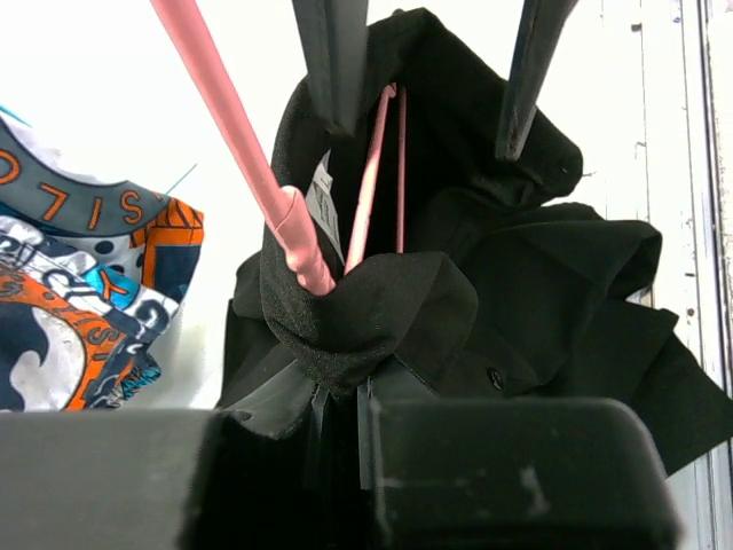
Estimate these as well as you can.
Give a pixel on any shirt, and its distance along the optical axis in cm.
column 537, row 285, 29 cm
